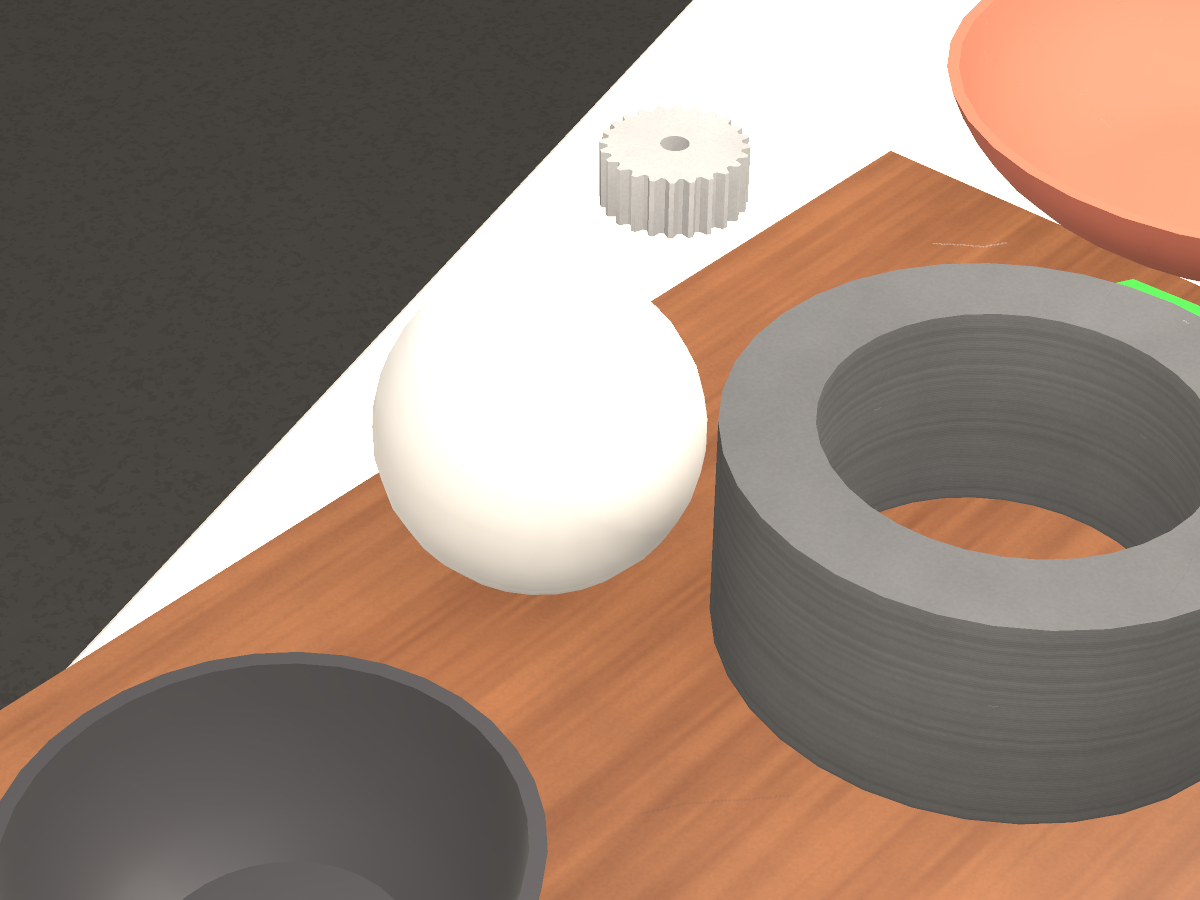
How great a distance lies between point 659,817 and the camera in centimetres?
42.7

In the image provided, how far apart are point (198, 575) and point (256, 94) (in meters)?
2.009

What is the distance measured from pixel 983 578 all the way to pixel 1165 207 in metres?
0.210

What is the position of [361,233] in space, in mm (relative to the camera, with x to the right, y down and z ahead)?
(-228, -207, 2222)

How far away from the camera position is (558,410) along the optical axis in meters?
0.432

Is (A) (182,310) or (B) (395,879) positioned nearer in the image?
(B) (395,879)

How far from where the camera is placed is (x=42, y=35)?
252.9cm

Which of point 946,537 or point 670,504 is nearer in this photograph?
point 670,504

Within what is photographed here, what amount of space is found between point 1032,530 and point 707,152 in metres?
0.144

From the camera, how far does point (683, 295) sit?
56.0cm

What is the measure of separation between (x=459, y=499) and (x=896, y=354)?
9.7 centimetres

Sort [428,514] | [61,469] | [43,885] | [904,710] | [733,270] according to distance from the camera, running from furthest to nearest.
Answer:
[61,469] → [733,270] → [428,514] → [904,710] → [43,885]

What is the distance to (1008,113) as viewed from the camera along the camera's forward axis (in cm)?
59.9

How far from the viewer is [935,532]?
491 mm

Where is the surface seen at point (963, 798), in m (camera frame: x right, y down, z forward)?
(0.066, 0.064, 0.424)

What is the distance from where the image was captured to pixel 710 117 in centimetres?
59.7

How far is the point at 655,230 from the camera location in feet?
1.907
